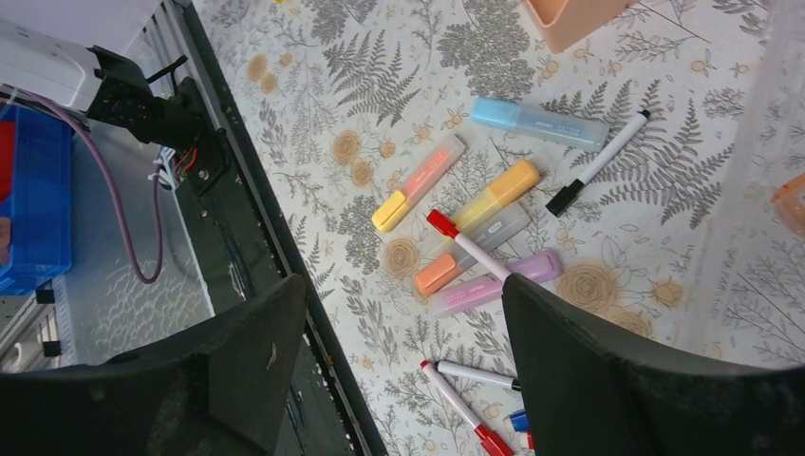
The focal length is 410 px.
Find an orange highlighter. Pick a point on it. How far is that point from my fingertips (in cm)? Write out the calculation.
Where the fingertips would meet: pixel (404, 283), depth ≈ 14.9 cm
Orange highlighter: pixel (451, 147), depth ≈ 38.5 cm
Ahead = object depth - fingertip depth = 38.5 - 14.9 = 23.6 cm
Right of the fingertips ≈ 4.3 cm
Down from the fingertips ≈ -9.8 cm
Straight-line distance = √(ahead² + right² + down²) = √(23.6² + 4.3² + (-9.8)²) = 25.9 cm
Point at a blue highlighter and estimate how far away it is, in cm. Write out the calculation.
Location: (582, 133)
Opposite edges: (471, 109), (606, 138)
Span in the image = √((606 - 471)² + (138 - 109)²) = 138 px
Real span ≈ 11.8 cm
Depth = focal length × real span / span in the image = 410 × 11.8 / 138 = 35.1 cm
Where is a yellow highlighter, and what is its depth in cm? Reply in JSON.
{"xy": [518, 180], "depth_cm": 34.4}
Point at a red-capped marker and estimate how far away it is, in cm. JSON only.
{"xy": [487, 436], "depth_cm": 33.4}
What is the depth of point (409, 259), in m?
0.404
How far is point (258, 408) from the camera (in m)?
0.102
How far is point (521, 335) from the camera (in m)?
0.126
